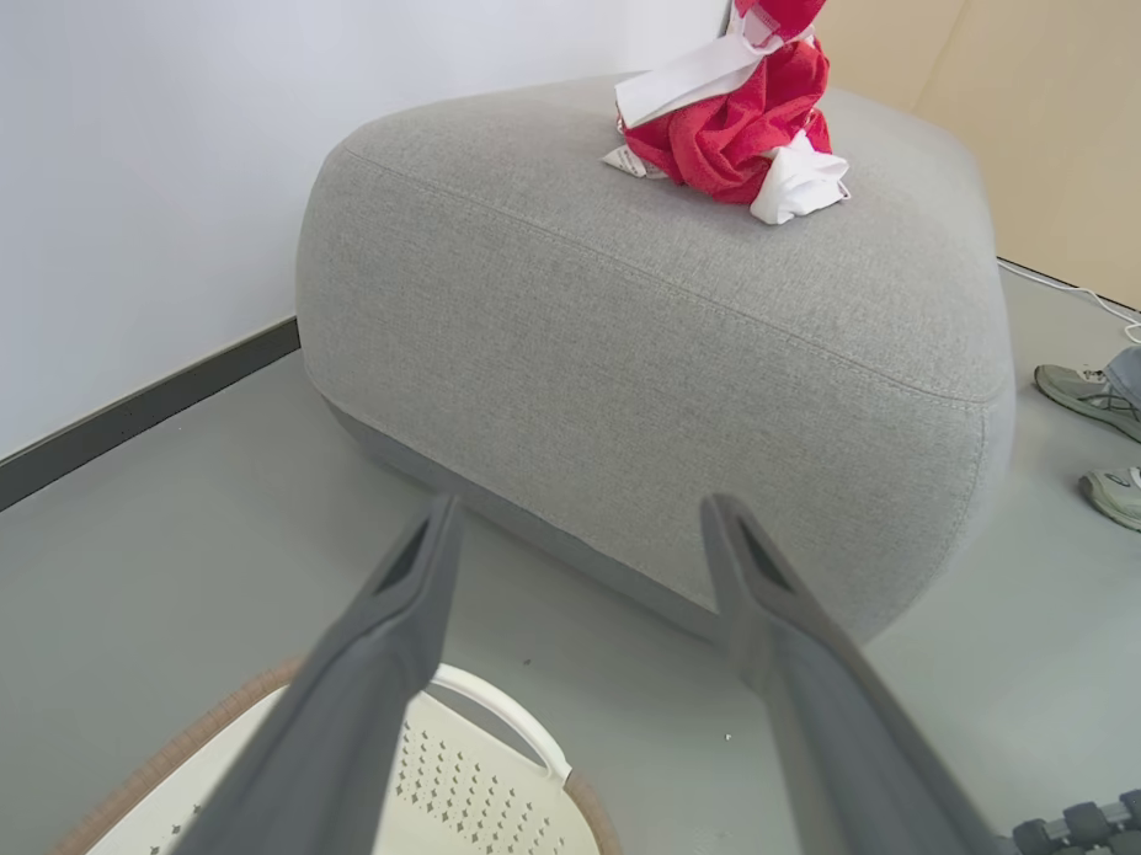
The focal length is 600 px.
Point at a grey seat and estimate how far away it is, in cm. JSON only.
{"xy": [656, 320], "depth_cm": 36.3}
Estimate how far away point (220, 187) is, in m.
0.567
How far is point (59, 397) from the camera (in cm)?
51.5
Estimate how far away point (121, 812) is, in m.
0.240
